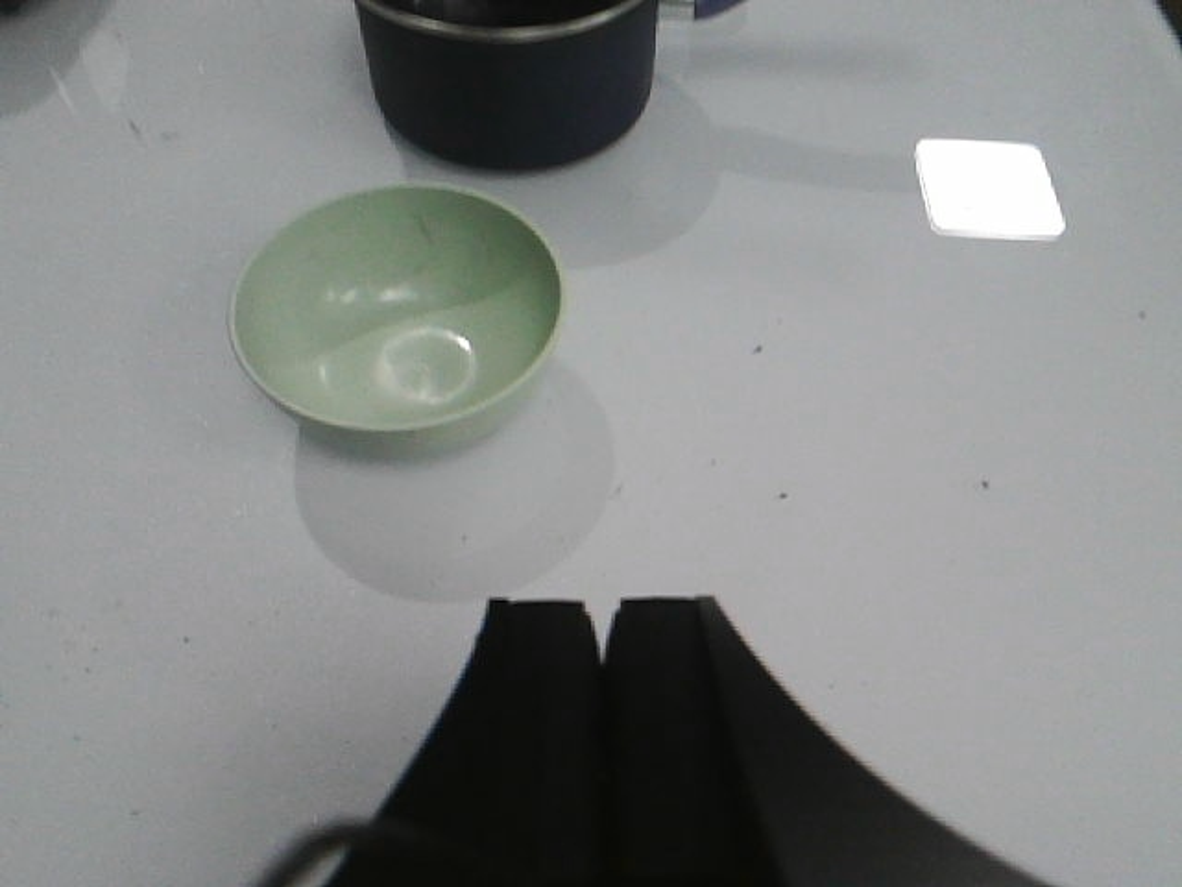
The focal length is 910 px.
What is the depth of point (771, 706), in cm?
9.1
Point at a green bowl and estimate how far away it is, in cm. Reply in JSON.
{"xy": [399, 309], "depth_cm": 44.5}
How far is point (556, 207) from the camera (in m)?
0.485
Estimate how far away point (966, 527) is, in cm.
38.1
